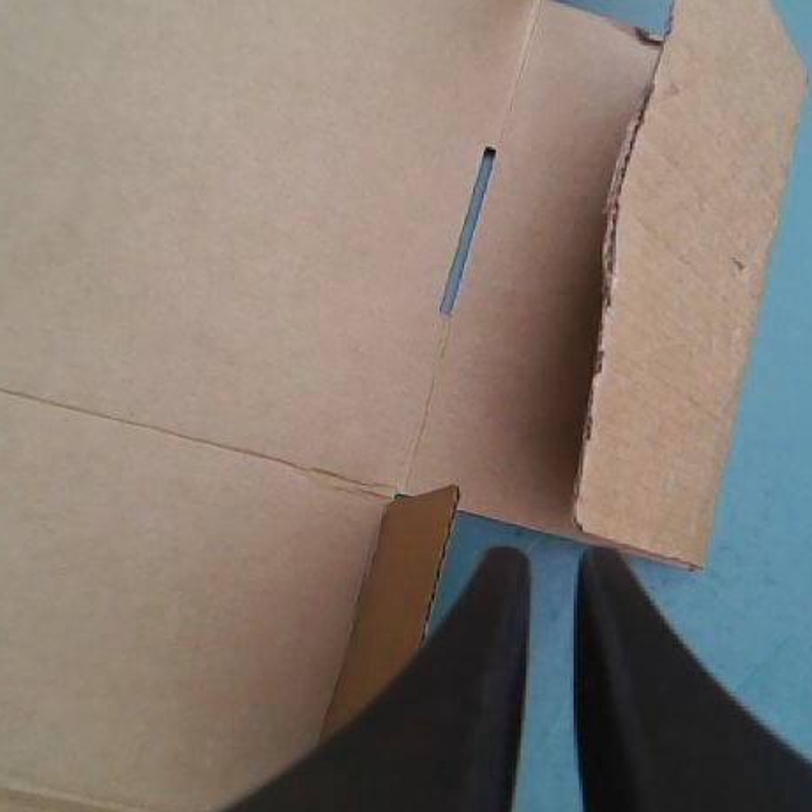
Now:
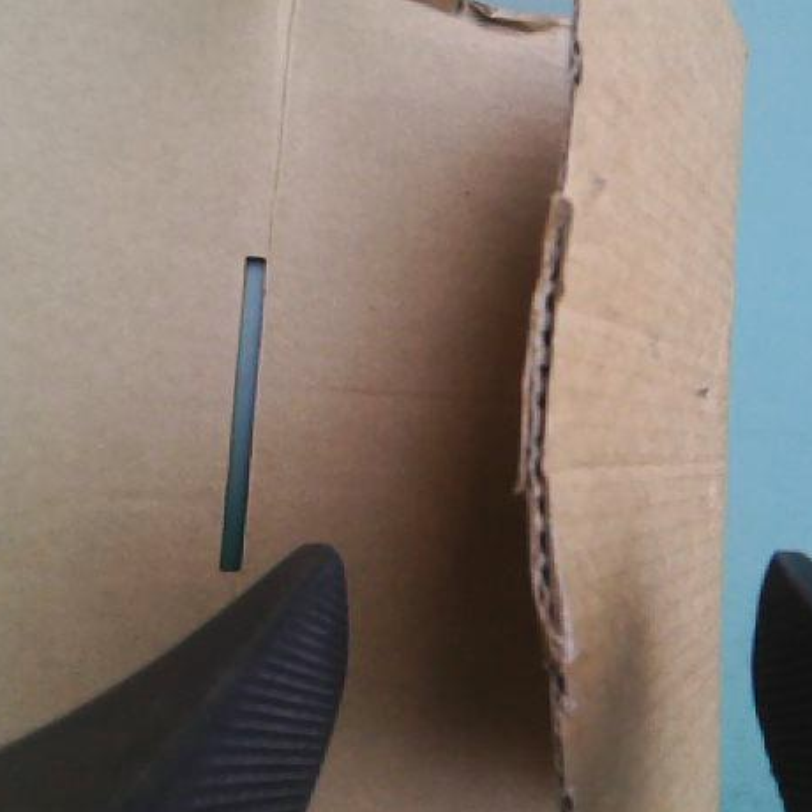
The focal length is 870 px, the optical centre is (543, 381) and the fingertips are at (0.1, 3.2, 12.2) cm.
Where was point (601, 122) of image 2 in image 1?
[680, 59]
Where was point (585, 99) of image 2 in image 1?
[666, 39]
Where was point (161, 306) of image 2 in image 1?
[437, 165]
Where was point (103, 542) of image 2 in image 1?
[383, 280]
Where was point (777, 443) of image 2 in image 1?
[795, 331]
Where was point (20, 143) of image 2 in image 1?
[383, 70]
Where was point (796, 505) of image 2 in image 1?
[802, 376]
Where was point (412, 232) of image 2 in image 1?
[578, 149]
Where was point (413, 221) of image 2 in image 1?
[581, 143]
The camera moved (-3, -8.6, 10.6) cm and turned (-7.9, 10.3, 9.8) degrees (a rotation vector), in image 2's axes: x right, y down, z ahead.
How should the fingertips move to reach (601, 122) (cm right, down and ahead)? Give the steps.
Same point in image 1: (680, 59)
Lens distortion: small
With the camera's turn undone = (680, 59) rotated by (7.9, -10.3, -9.8) degrees = (456, -89)
Disparity in y = -89 - 122 = -211 px
Pixels from centre = -89 - 381 = -470 px
Depth = (focal length · move down - pixels from centre · move ahead) / disparity = (870 · (-8.6) - (-470) · 10.6) / (-211) = (-7482 - (-4982)) / (-211) = -2500 / (-211) = 11.8 cm
Right of the camera = (x - centre x) · depth / focal length = (601 - 543) · 11.8 / 870 = 0.8 cm
Down from the camera = (y - centre y) · depth / focal length = (122 - 381) · 11.8 / 870 = -3.5 cm
Offset = (right, down, depth) - fingertips = (0.8, -3.5, 11.8) - (0.1, 3.2, 12.2) = (0.7, -6.7, -0.4) cm
Would the fingertips close on that exact spot? no
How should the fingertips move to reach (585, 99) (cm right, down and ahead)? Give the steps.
Same point in image 1: (666, 39)
Lens distortion: small
With the camera's turn undone = (666, 39) rotated by (7.9, -10.3, -9.8) degrees = (438, -110)
Disparity in y = -110 - 99 = -209 px
Pixels from centre = -110 - 381 = -491 px
Depth = (focal length · move down - pixels from centre · move ahead) / disparity = (870 · (-8.6) - (-491) · 10.6) / (-209) = (-7482 - (-5204.6)) / (-209) = -2277.4 / (-209) = 10.9 cm
Right of the camera = (x - centre x) · depth / focal length = (585 - 543) · 10.9 / 870 = 0.5 cm
Down from the camera = (y - centre y) · depth / focal length = (99 - 381) · 10.9 / 870 = -3.5 cm
Offset = (right, down, depth) - fingertips = (0.5, -3.5, 10.9) - (0.1, 3.2, 12.2) = (0.4, -6.7, -1.3) cm
Would the fingertips close on that exact spot? no
